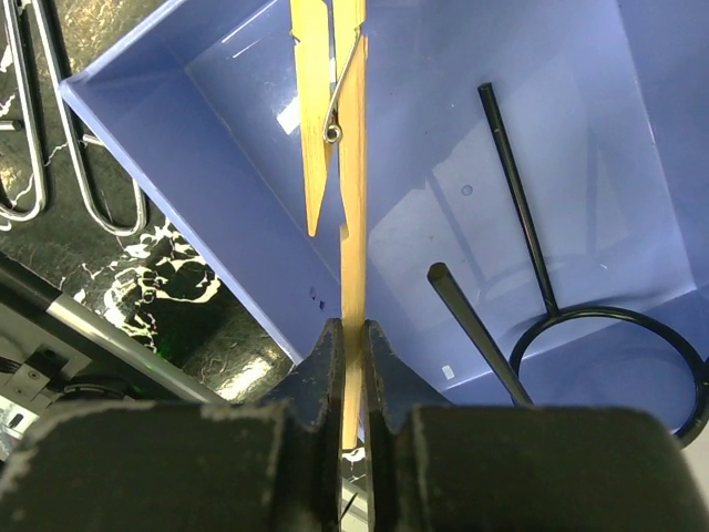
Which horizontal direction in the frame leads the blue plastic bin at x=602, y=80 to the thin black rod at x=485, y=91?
left
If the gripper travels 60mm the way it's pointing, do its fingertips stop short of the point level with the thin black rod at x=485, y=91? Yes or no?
yes
